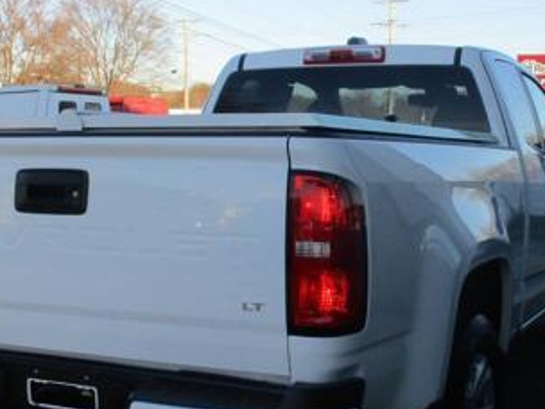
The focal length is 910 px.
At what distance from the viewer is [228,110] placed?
502 cm

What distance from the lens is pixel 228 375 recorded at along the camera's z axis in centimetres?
268

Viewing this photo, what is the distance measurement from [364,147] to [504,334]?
1.59 metres

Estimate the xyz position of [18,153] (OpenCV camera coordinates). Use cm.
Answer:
(-82, -17, 298)

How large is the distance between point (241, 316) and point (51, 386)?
0.76 m

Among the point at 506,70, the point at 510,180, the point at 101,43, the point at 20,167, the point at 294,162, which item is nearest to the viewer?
the point at 294,162

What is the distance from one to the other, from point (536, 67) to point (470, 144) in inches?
1463

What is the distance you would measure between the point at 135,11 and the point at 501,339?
46.1 m

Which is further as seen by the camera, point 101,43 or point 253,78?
point 101,43

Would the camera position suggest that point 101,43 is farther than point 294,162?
Yes

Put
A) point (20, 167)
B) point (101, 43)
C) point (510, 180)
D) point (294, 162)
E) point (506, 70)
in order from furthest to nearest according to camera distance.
point (101, 43), point (506, 70), point (510, 180), point (20, 167), point (294, 162)

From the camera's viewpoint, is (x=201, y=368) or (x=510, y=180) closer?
(x=201, y=368)

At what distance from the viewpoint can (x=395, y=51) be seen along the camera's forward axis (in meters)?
4.62

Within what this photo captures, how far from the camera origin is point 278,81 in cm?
486

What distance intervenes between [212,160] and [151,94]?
166 ft

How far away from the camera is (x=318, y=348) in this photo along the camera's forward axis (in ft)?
8.32

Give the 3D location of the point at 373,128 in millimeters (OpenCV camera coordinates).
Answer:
(316, -238, 2833)

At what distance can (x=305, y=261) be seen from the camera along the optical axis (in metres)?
2.52

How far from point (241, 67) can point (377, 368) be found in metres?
2.71

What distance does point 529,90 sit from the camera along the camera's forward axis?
5210 millimetres

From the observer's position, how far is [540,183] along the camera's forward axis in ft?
15.1

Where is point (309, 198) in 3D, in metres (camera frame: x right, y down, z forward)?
(0.10, -0.02, 2.51)

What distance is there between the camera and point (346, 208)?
2.52 meters
